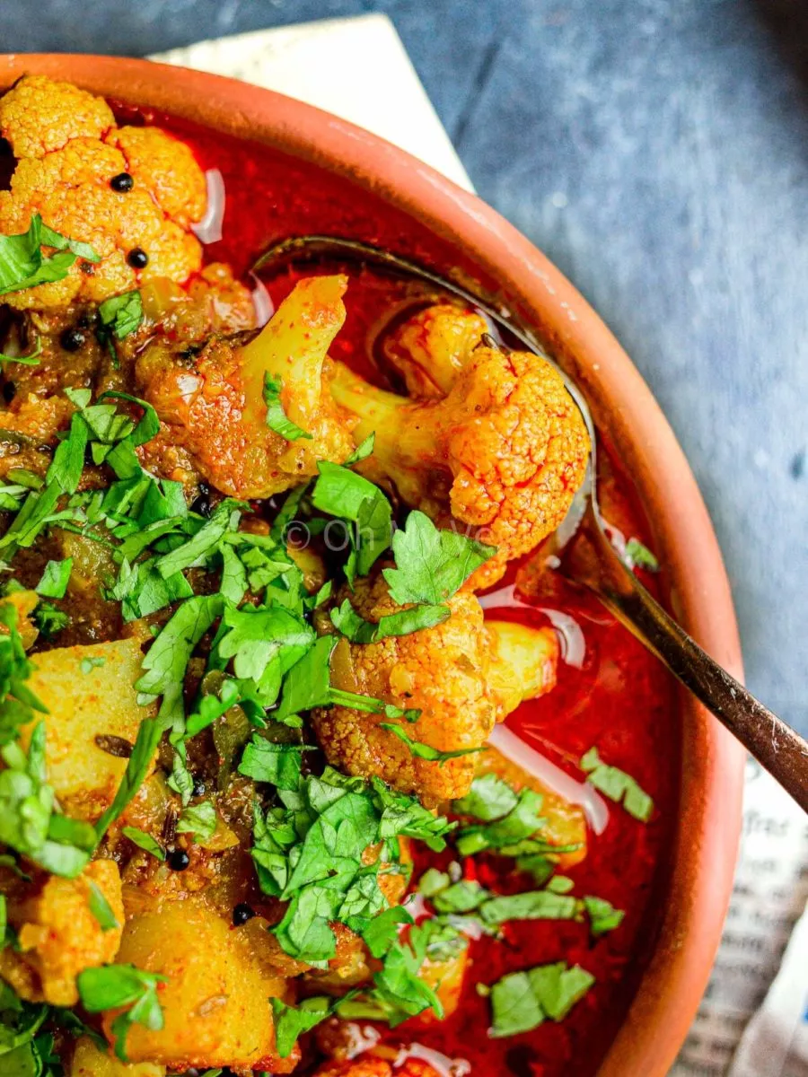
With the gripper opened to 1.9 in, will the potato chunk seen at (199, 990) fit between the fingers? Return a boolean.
True

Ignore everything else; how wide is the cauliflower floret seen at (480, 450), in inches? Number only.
1.4

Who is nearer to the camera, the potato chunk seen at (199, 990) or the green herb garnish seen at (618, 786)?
potato chunk

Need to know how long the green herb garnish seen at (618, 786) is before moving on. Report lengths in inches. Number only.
0.6

